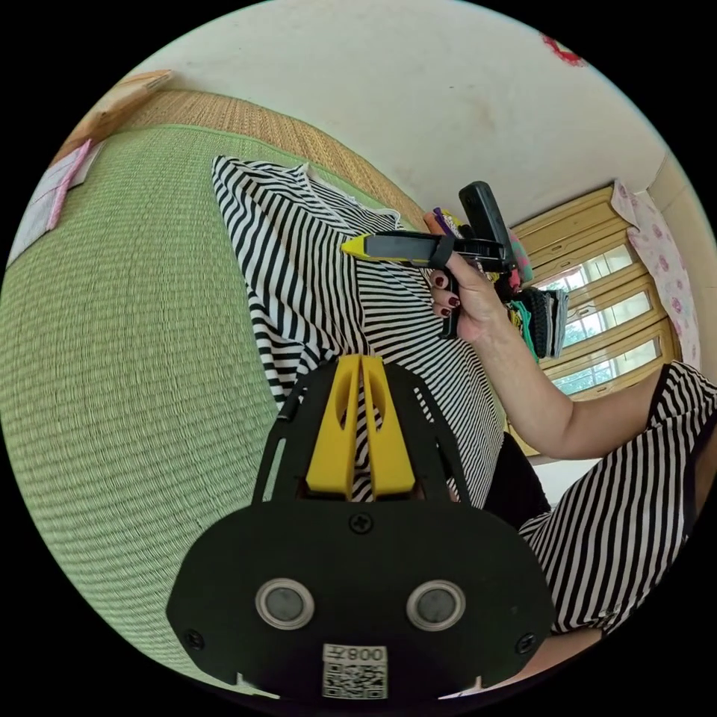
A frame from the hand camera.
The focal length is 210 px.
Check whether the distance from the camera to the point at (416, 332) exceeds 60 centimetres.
nope
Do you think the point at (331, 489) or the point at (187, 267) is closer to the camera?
point at (331, 489)
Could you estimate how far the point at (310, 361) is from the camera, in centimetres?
19.2
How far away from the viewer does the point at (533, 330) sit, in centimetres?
111.2
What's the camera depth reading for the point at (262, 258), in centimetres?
18.8
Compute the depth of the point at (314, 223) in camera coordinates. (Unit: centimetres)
27.1
